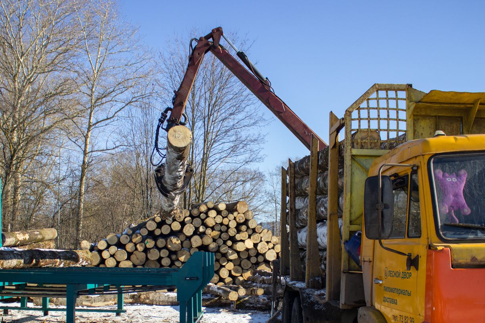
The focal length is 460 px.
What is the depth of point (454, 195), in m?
2.920
